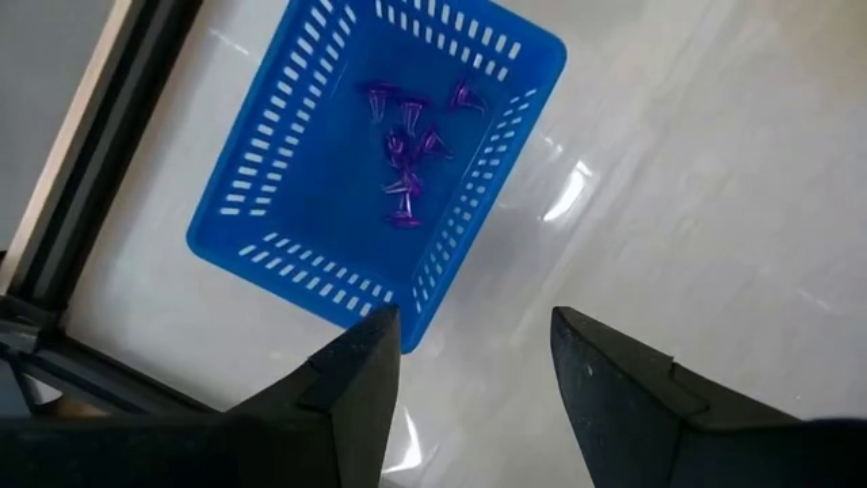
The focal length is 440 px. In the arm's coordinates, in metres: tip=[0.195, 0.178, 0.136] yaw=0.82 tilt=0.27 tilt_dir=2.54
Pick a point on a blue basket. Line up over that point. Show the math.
Blue basket: at (258, 224)
Where the gripper would land: (466, 262)
Gap right in the picture ~ -0.110 m
Gap up in the picture ~ 0.022 m
Picture right, in the arm's axes = (cos(yaw), sin(yaw)) = (cos(0.82), sin(0.82)) = (0.682, 0.731)
Picture up, in the arm's axes = (-sin(yaw), cos(yaw)) = (-0.731, 0.682)
Move = gap right * picture right + gap up * picture up = -0.110 * (0.682, 0.731) + 0.022 * (-0.731, 0.682) = (-0.091, -0.065) m
New position = tip + move = (0.195, 0.178) + (-0.091, -0.065) = (0.104, 0.113) m
Length of the move = sqrt((-0.091)**2 + (-0.065)**2) = 0.112 m
Lined up to begin with (within 0.02 m)? 0.112 >= 0.02, so no
